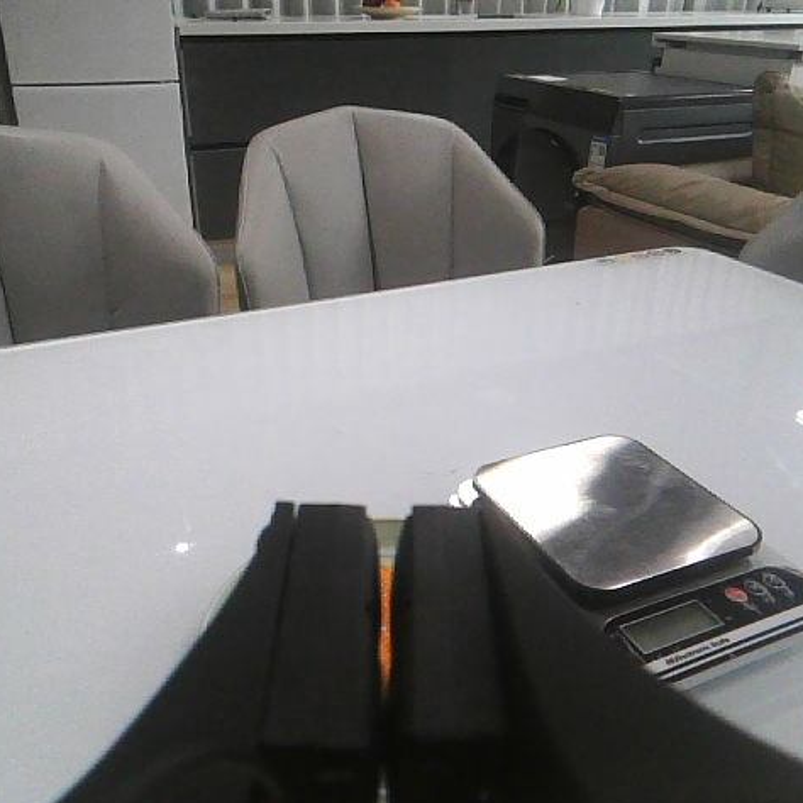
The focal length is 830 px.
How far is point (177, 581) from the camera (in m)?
0.516
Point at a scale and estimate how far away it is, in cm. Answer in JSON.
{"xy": [663, 563], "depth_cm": 47.7}
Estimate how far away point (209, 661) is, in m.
0.080
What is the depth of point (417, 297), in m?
0.981
